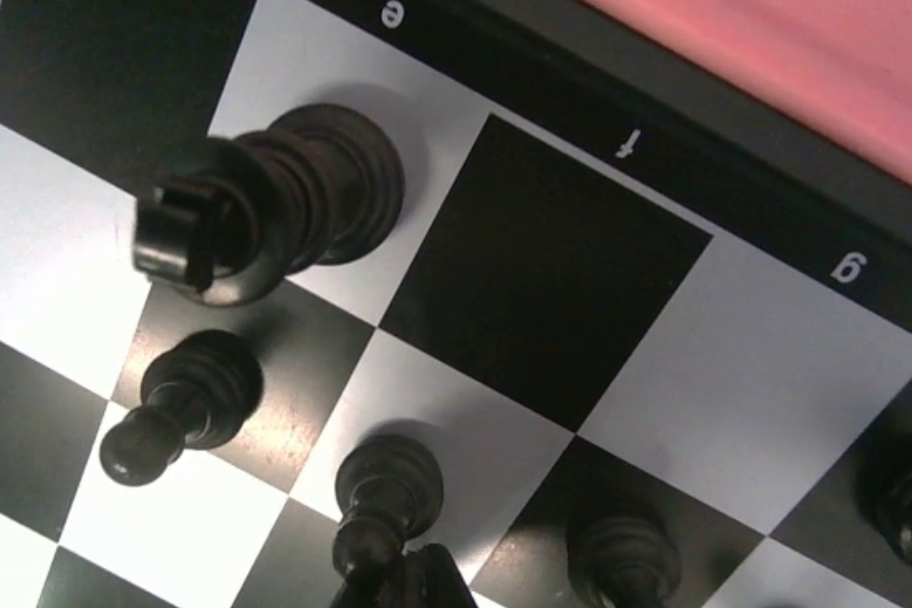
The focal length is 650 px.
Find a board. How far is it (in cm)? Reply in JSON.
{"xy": [606, 307], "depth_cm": 8.5}
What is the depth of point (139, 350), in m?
0.10
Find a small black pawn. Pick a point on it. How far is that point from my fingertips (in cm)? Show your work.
Where the fingertips would meet: at (410, 581), depth: about 9.5 cm
Small black pawn: at (201, 390), depth: about 8.9 cm
Forward = object depth - fingertip depth = 8.9 - 9.5 = -0.6 cm
Right of the fingertips: about -2.9 cm
Down from the fingertips: about -2.9 cm
Distance = sqrt(forward^2 + right^2 + down^2) = sqrt((-0.6)^2 + (-2.9)^2 + (-2.9)^2) = 4.1 cm
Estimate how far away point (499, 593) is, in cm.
10.2
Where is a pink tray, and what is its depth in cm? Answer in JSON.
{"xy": [823, 37], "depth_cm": 8.2}
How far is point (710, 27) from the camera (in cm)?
7.6
